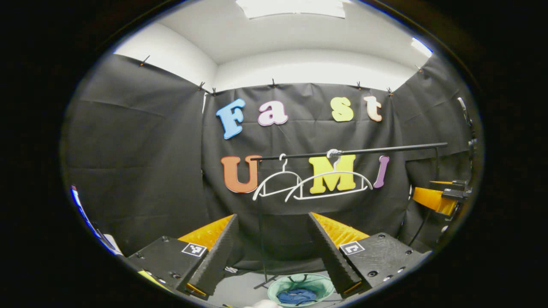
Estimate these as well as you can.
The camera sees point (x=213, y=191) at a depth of ninety centimetres.
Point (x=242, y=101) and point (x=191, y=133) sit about forty-six centimetres from each other.
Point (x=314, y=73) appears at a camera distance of one hundred nine centimetres.
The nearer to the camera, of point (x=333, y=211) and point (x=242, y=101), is point (x=333, y=211).
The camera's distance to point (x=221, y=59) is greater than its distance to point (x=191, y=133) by sixty-one centimetres.
